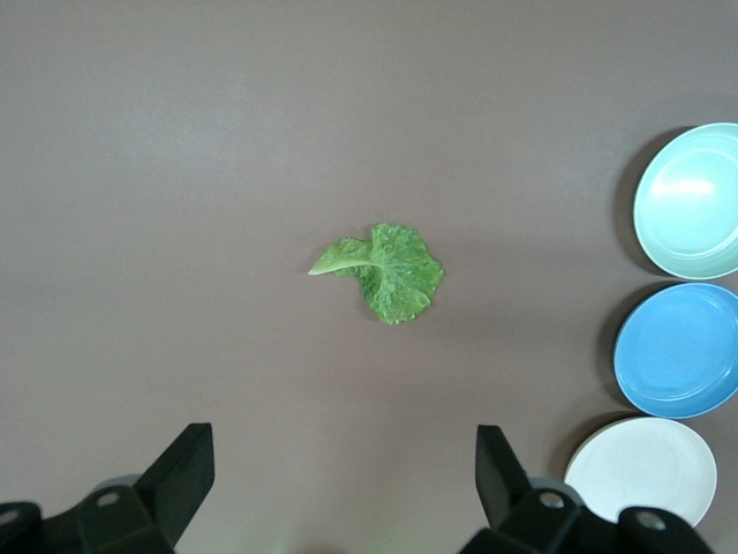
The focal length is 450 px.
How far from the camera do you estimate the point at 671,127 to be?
1.887 feet

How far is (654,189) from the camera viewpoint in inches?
22.97

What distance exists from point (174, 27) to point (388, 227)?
1.167 ft

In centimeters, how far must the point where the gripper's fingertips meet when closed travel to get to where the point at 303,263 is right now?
45.2

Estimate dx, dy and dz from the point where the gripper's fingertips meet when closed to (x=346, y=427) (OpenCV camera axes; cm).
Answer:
(-2.8, 15.0, 48.6)

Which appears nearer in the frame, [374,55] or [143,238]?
[374,55]

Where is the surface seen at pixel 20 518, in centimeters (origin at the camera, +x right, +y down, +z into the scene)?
(-7.6, 5.1, 9.6)

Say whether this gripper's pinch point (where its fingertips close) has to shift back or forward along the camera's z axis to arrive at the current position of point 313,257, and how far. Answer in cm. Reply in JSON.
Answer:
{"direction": "forward", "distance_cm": 43.5}

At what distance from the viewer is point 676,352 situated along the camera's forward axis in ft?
2.071

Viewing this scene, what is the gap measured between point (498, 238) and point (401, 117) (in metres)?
0.203

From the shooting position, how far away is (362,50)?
54.7 centimetres

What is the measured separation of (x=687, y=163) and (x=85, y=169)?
77.8 centimetres

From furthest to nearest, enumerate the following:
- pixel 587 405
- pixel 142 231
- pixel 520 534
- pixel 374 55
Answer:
1. pixel 587 405
2. pixel 142 231
3. pixel 374 55
4. pixel 520 534

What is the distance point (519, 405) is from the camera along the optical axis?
2.136ft

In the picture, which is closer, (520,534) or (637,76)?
(520,534)

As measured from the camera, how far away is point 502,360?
636 millimetres

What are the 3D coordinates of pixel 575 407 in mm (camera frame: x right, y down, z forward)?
(299, 185, 654)

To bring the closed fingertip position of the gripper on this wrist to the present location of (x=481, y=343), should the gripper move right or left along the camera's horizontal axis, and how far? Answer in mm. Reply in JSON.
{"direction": "right", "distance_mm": 164}

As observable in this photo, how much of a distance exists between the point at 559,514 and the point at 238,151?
0.559 m

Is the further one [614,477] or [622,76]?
[614,477]

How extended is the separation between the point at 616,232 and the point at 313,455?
53.1cm

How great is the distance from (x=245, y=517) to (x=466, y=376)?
39.9cm

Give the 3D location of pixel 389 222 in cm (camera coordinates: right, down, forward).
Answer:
(2.2, -7.9, 59.2)

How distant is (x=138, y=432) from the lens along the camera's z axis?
0.643 metres

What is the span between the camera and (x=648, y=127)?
57.5 centimetres

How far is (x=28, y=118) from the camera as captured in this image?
0.552 m

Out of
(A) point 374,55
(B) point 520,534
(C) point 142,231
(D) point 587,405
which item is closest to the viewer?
(B) point 520,534
